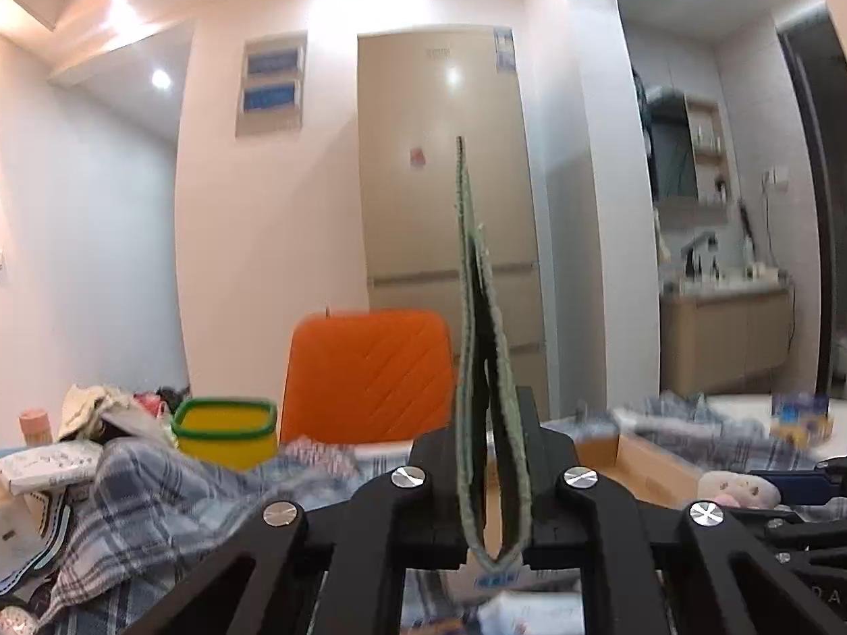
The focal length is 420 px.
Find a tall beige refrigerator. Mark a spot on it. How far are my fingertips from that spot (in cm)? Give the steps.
Where the fingertips would meet: pixel (485, 397), depth ≈ 13.1 cm
Tall beige refrigerator: pixel (429, 87), depth ≈ 117.4 cm
Ahead = object depth - fingertip depth = 117.4 - 13.1 = 104.3 cm
Right of the fingertips ≈ -17.5 cm
Down from the fingertips ≈ -66.4 cm
Total distance = sqrt(ahead^2 + right^2 + down^2) = sqrt(104.3^2 + (-17.5)^2 + (-66.4)^2) = 124.9 cm
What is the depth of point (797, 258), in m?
1.687
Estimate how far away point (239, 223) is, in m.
1.528
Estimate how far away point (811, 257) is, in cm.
159.3
